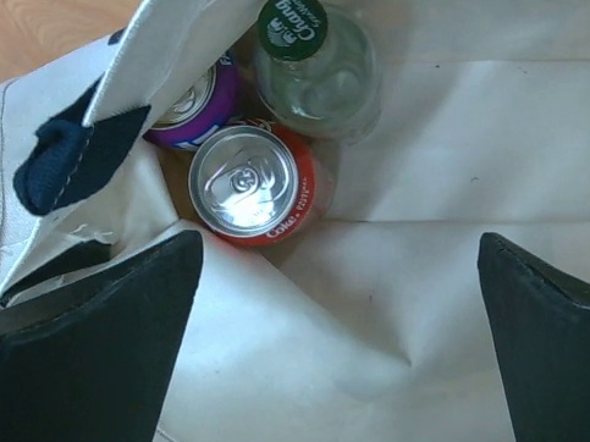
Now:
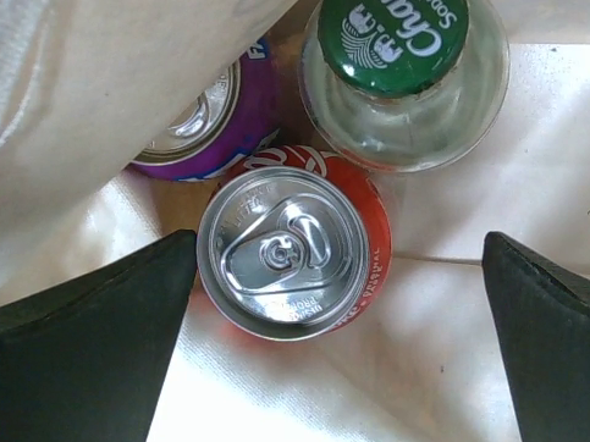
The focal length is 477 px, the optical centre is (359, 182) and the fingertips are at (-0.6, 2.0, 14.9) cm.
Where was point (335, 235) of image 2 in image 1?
[277, 167]
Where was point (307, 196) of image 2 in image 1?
[259, 144]
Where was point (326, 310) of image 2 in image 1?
[273, 217]
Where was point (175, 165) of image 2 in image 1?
[173, 130]
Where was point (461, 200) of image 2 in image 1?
[381, 177]
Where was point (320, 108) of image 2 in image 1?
[267, 90]
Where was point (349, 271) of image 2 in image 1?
[287, 190]
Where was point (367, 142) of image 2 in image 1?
[294, 106]
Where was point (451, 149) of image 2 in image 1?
[347, 113]
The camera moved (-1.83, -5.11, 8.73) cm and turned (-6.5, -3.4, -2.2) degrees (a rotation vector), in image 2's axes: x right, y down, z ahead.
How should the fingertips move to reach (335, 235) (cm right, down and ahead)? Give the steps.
Same point in image 1: (277, 167)
Lens distortion: small
With the camera's turn undone = (277, 167) rotated by (6.5, 3.4, 2.2) degrees = (307, 110)
Shift in y = 110 - 235 = -125 px
Pixels from centre = 110 - 182 = -72 px
Depth = (focal length * move down - pixels from centre * move ahead) / shift = (477 * (-5.11) - (-72) * 8.73) / (-125) = (-2437.47 - (-628.56)) / (-125) = -1808.91 / (-125) = 14.5 cm
Right of the camera = (x - centre x) * depth / focal length = (335 - 359) * 14.5 / 477 = -0.7 cm
Down from the camera = (y - centre y) * depth / focal length = (235 - 182) * 14.5 / 477 = 1.6 cm
Offset = (right, down, depth) - fingertips = (-0.7, 1.6, 14.5) - (-0.6, 2.0, 14.9) = (-0.1, -0.4, -0.4) cm
Is that point where the fingertips would close? yes
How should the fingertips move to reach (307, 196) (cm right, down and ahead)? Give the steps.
Same point in image 1: (259, 144)
Lens distortion: small
With the camera's turn undone = (259, 144) rotated by (6.5, 3.4, 2.2) degrees = (289, 86)
Shift in y = 86 - 196 = -110 px
Pixels from centre = 86 - 182 = -96 px
Depth = (focal length * move down - pixels from centre * move ahead) / shift = (477 * (-5.11) - (-96) * 8.73) / (-110) = (-2437.47 - (-838.08)) / (-110) = -1599.39 / (-110) = 14.5 cm
Right of the camera = (x - centre x) * depth / focal length = (307 - 359) * 14.5 / 477 = -1.6 cm
Down from the camera = (y - centre y) * depth / focal length = (196 - 182) * 14.5 / 477 = 0.4 cm
Offset = (right, down, depth) - fingertips = (-1.6, 0.4, 14.5) - (-0.6, 2.0, 14.9) = (-1.0, -1.6, -0.4) cm
Is that point where the fingertips would close? maybe
